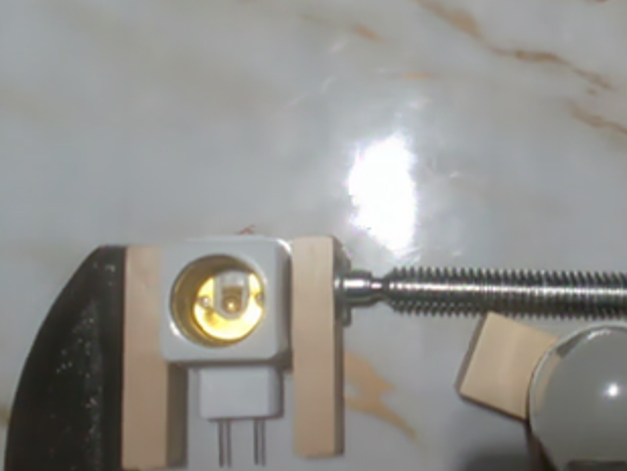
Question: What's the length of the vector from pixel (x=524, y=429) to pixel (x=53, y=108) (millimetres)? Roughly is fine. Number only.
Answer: 211

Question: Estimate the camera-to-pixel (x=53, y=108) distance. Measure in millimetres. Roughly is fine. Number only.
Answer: 359

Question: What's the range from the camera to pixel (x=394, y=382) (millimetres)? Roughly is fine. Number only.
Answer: 338

